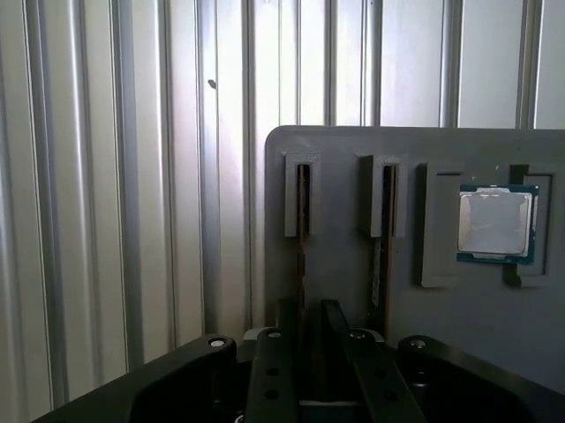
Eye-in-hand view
> Do you have the ram in sight? (yes/no)
Yes.
> Is a grey holder visible? (yes/no)
Yes.
> Estimate depth: the ribbed metal table @ (106, 193). I need it in centimeters. Round it. If it isn't there, say "not visible".
About 17 centimetres.
> Find a square processor. Give the pixel, then the depth in centimeters. If it isn't there, say "not visible".
(494, 222), 16 centimetres
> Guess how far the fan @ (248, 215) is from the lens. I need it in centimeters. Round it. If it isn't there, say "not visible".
not visible
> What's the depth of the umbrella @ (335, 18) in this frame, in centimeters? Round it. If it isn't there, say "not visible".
not visible
